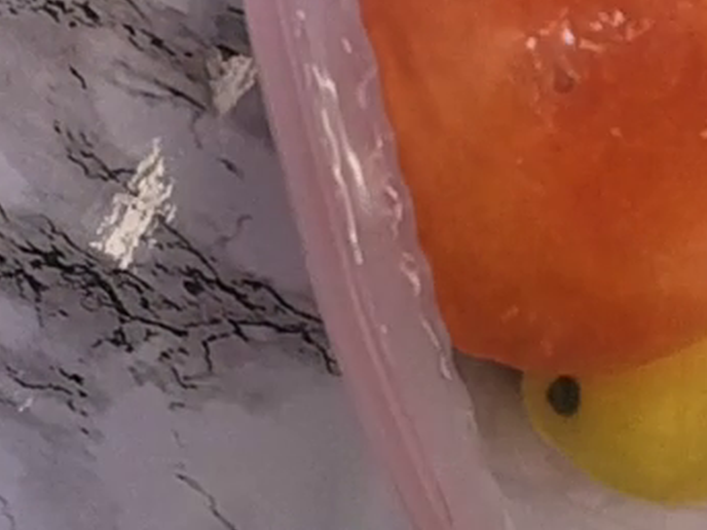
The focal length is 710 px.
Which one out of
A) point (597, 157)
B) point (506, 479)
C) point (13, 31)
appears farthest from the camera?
point (506, 479)

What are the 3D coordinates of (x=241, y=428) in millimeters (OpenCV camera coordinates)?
(-21, 30, 129)

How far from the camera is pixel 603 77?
81 millimetres

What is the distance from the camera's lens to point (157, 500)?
0.401 ft

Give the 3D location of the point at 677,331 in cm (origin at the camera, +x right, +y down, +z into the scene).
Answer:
(4.3, 0.9, 8.7)

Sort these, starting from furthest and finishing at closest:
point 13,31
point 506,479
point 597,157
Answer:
point 506,479 > point 13,31 > point 597,157

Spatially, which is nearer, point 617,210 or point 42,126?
point 617,210

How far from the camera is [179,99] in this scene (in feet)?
0.42

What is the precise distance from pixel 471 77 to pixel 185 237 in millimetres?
64

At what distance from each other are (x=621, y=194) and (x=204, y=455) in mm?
86

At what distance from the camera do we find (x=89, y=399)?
119mm

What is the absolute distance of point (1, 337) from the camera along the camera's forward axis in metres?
0.11

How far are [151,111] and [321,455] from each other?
7.2 centimetres

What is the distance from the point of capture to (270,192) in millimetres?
134

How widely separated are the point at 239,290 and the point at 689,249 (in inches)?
3.15

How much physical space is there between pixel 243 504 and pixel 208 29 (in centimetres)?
9.1

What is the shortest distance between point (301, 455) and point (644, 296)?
7.5 centimetres

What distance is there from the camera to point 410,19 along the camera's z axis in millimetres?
87

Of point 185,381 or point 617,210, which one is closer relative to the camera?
point 617,210

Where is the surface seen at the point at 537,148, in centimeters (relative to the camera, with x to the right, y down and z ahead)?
(2.3, -1.4, 8.5)

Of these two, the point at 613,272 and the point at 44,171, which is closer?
the point at 613,272

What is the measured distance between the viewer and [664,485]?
11.4 centimetres

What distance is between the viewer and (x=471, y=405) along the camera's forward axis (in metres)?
0.14
